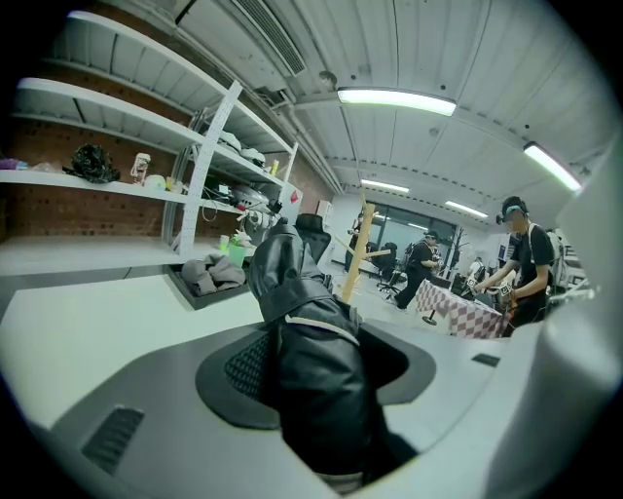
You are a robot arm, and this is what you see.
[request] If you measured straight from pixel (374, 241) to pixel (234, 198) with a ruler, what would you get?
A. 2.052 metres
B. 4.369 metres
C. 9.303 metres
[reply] B.
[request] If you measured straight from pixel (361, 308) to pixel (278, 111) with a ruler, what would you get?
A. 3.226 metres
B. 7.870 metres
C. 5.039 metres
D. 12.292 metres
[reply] A.
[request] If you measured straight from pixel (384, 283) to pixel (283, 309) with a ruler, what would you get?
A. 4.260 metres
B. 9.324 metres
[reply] A.
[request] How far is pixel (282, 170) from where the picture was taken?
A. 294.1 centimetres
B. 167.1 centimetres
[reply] B.
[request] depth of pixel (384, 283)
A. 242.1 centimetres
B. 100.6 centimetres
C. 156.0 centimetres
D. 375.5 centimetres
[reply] D.
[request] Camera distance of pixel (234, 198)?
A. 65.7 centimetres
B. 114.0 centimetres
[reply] B.
